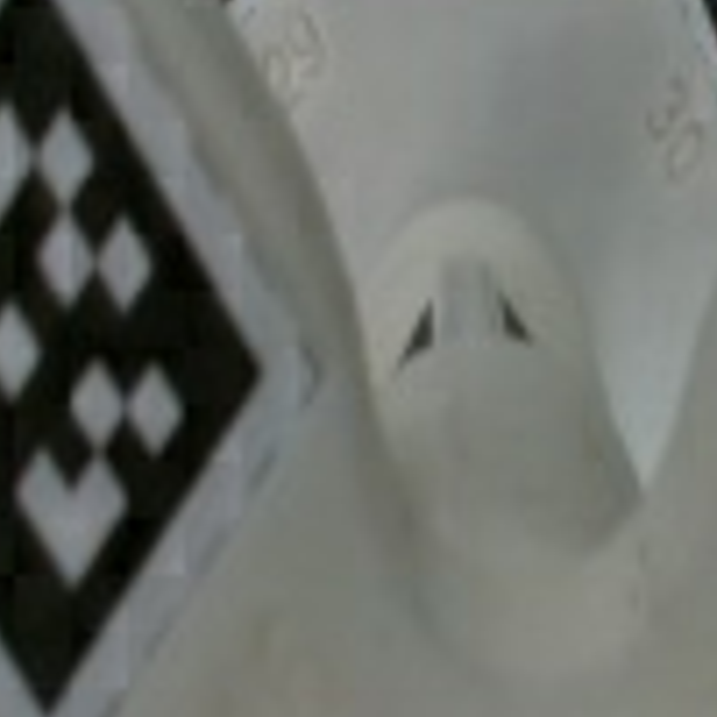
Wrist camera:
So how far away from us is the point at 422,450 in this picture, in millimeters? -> 105 millimeters from the camera.
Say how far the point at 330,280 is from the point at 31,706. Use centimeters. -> Close to 2.5 centimeters.
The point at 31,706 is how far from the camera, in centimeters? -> Maybe 7.6 centimeters.
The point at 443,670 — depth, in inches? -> The camera is 2.9 inches from the point at 443,670.
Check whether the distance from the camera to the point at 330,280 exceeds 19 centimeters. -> No
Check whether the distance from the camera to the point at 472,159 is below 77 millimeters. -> No
